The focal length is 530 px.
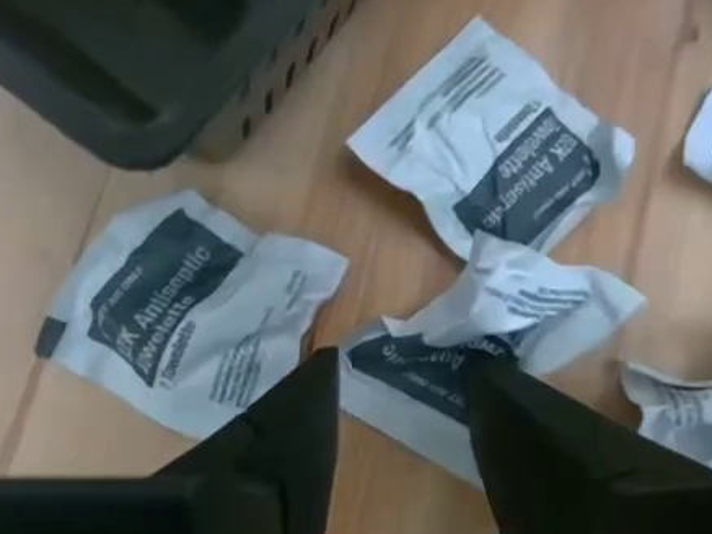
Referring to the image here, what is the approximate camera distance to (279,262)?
11.3 cm

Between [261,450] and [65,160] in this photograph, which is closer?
[261,450]

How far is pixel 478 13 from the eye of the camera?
129 mm

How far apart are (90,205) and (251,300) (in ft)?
0.142

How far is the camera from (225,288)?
0.113 m

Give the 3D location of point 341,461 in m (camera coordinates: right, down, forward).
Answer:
(-0.003, 0.042, 0.112)

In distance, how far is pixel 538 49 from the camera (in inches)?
5.04

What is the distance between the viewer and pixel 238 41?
6.7 centimetres

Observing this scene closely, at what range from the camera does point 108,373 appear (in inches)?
4.44

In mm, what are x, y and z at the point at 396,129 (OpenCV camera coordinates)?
(9, -30, 115)

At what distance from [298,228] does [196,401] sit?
0.144 ft

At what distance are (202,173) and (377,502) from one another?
8.3 centimetres

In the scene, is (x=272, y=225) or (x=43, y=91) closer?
(x=43, y=91)

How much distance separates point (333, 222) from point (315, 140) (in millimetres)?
20

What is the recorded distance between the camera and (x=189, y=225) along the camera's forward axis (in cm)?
11.6

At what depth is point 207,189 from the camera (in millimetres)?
120

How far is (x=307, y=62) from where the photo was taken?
11.9 centimetres

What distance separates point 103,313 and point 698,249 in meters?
0.136

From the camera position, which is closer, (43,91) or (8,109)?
(43,91)

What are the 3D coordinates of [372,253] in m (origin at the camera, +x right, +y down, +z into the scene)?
(0.004, -0.003, 0.119)

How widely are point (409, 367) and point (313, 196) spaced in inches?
1.72
